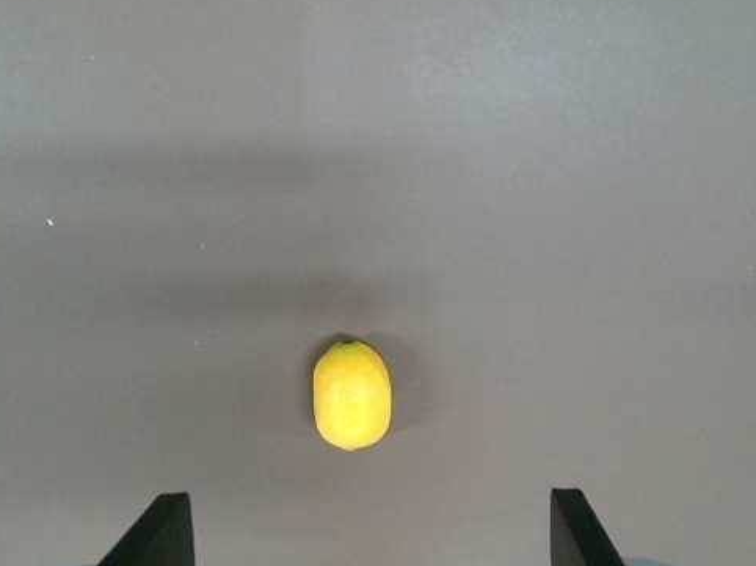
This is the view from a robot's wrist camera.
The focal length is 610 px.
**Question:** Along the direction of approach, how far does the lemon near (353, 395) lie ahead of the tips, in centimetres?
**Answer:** Approx. 28.5 centimetres.

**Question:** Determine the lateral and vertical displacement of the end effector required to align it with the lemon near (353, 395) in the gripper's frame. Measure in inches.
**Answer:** The gripper should go 1.2 inches left and 2.4 inches down.

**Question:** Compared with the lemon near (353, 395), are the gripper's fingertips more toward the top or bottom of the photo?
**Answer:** The gripper's fingertips are closer to the bottom edge than the lemon near (353, 395).

